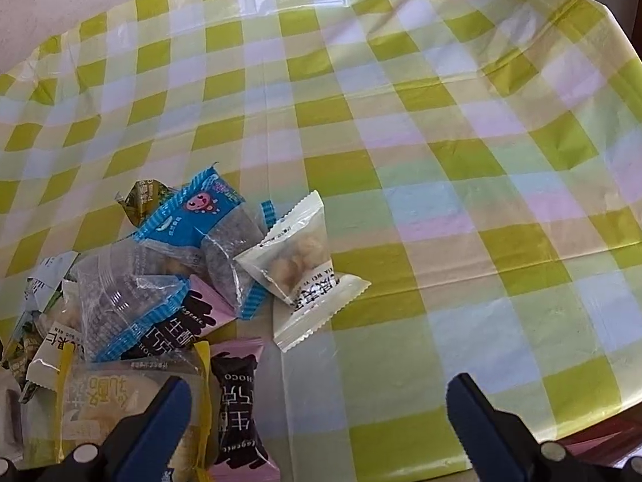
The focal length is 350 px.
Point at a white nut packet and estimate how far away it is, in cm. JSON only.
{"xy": [291, 261], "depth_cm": 19.5}
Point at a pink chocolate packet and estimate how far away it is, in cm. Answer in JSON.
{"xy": [243, 463], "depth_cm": 14.7}
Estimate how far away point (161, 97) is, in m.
0.40
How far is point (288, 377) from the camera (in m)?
0.19
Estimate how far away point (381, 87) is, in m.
0.34
